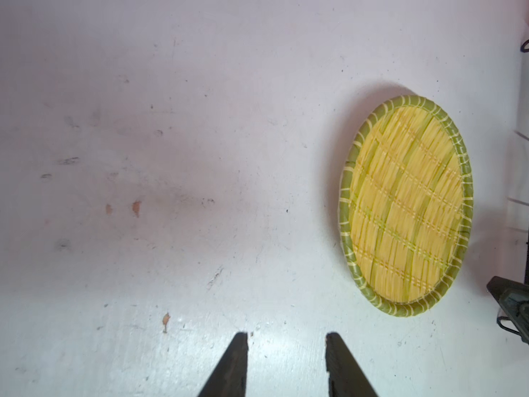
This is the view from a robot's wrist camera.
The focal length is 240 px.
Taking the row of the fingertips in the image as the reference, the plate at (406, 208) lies above it.
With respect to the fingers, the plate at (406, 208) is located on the right.
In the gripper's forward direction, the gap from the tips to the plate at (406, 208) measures 0.138 m.
